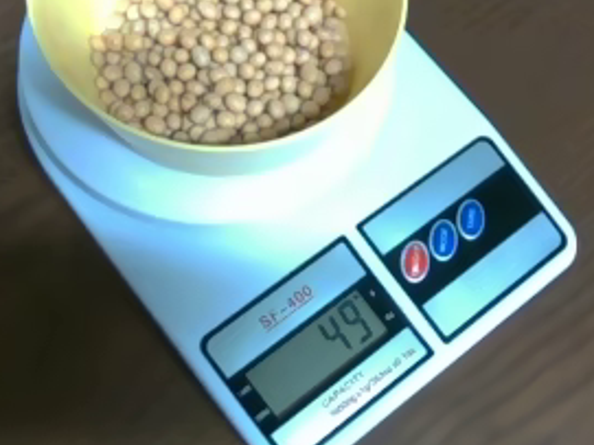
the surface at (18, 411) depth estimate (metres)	0.255
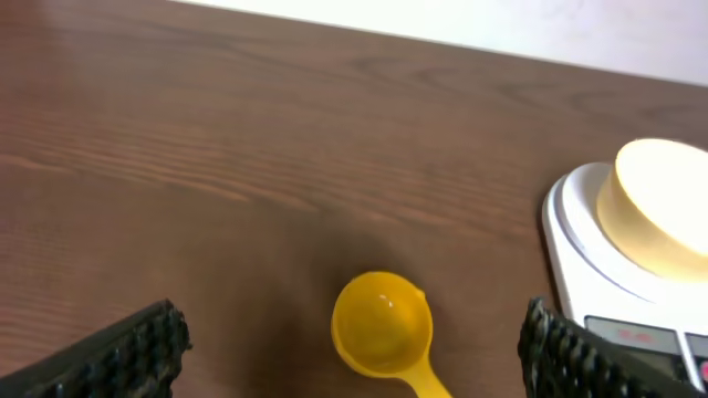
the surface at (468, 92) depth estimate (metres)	0.454
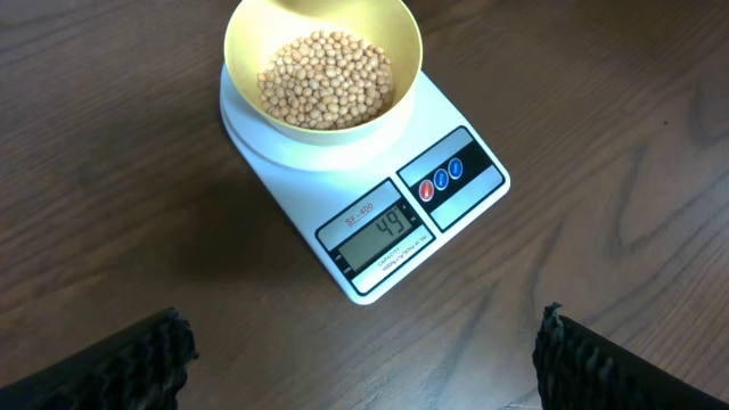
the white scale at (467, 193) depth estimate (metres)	0.273
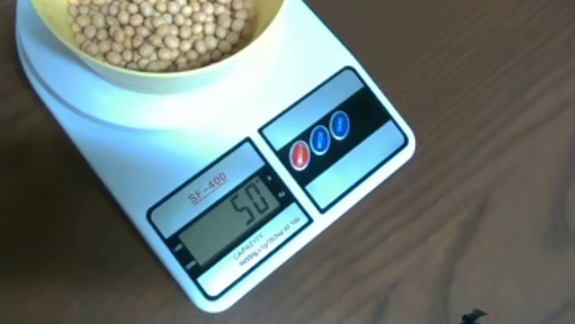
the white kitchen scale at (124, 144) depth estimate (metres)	0.250
